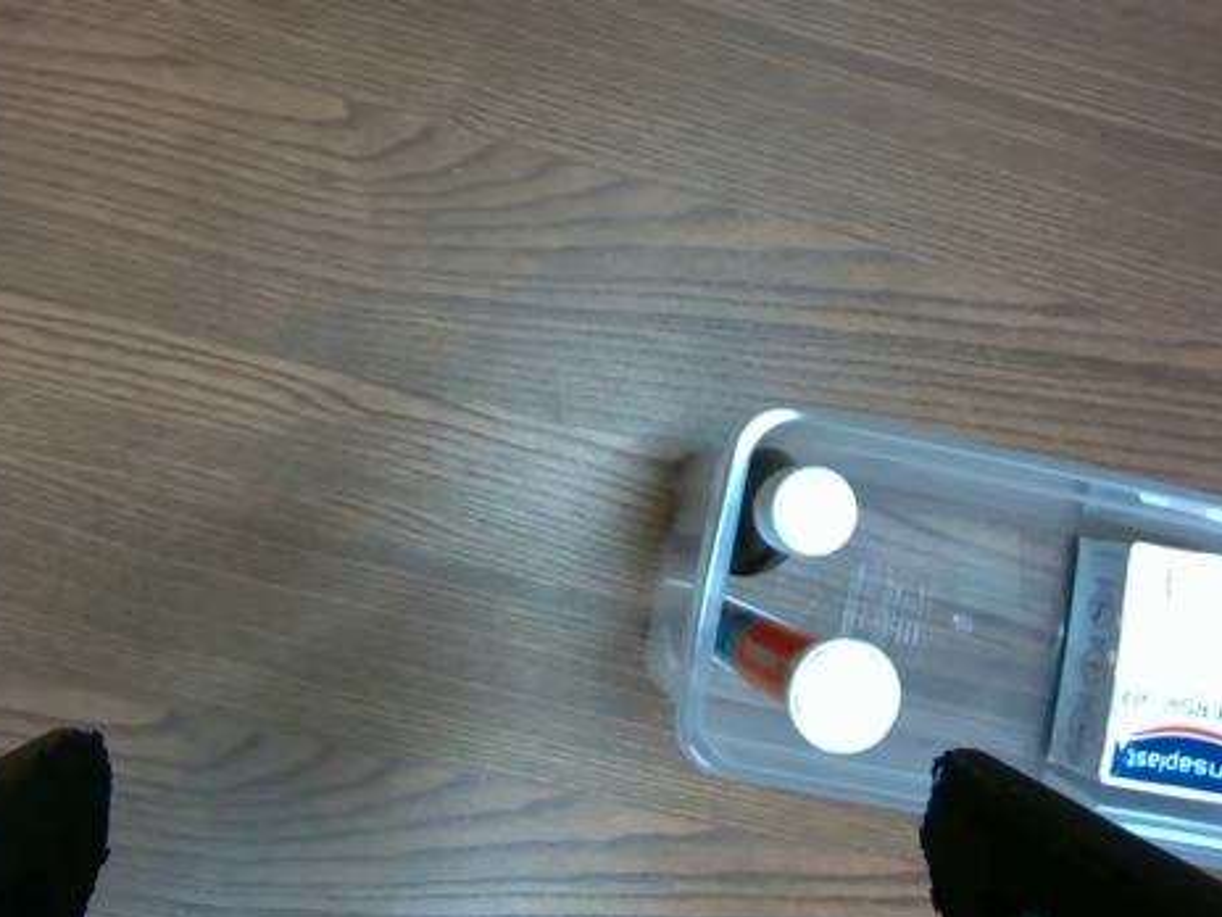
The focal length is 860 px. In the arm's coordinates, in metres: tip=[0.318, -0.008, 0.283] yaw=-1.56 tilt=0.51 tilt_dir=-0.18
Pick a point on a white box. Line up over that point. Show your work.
White box: pixel (1196, 699)
Going straight down, the gripper lands at: (439, 580)
Gap right in the picture ≈ 0.332 m
Gap up in the picture ≈ -0.048 m
Picture right, in the arm's axes = (cos(yaw), sin(yaw)) = (cos(-1.56), sin(-1.56)) = (0.011, -1.000)
Picture up, in the arm's axes = (-sin(yaw), cos(yaw)) = (1.000, 0.011)
Move = gap right × picture right + gap up × picture up = 0.332 × (0.011, -1.000) + (-0.048) × (1.000, 0.011) = (-0.044, -0.333) m
Goal = tip + move = (0.318, -0.008) + (-0.044, -0.333) = (0.274, -0.341) m
Length of the move = √((-0.044)² + (-0.333)²) = 0.336 m
Lined up already (within 0.02 m)? 0.336 ≥ 0.02, so no
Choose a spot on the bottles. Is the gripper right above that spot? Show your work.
Bottles: pixel (844, 696)
Going straight down, the gripper lands at: (439, 580)
Gap right in the picture ≈ 0.118 m
Gap up in the picture ≈ -0.023 m
Picture right, in the arm's axes = (cos(yaw), sin(yaw)) = (cos(-1.56), sin(-1.56)) = (0.011, -1.000)
Picture up, in the arm's axes = (-sin(yaw), cos(yaw)) = (1.000, 0.011)
Move = gap right × picture right + gap up × picture up = 0.118 × (0.011, -1.000) + (-0.023) × (1.000, 0.011) = (-0.022, -0.118) m
Goal = tip + move = (0.318, -0.008) + (-0.022, -0.118) = (0.296, -0.126) m
Length of the move = √((-0.022)² + (-0.118)²) = 0.120 m
Lined up (within 0.02 m)? 0.120 ≥ 0.02, so no
